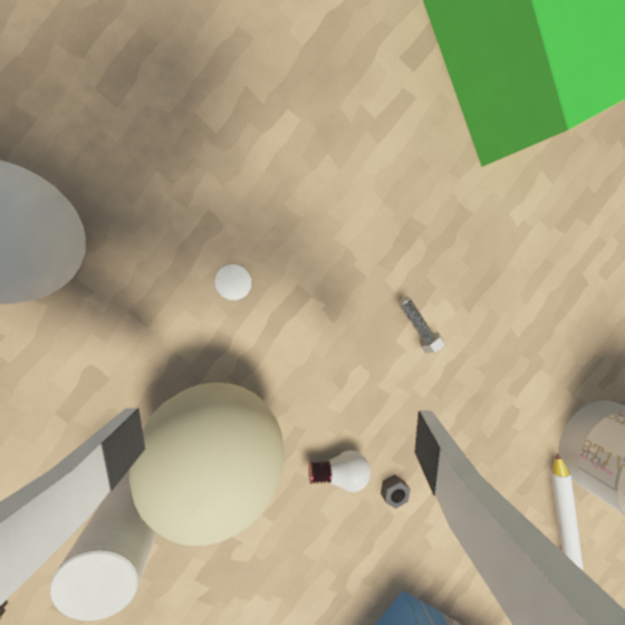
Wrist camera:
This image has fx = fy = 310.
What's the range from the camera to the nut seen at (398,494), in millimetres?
204 mm

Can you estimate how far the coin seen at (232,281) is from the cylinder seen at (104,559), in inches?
5 in

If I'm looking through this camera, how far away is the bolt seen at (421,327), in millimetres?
182 mm

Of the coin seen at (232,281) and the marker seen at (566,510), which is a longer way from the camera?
The marker

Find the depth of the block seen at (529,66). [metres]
0.13 m

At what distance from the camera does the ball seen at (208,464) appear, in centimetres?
11 cm

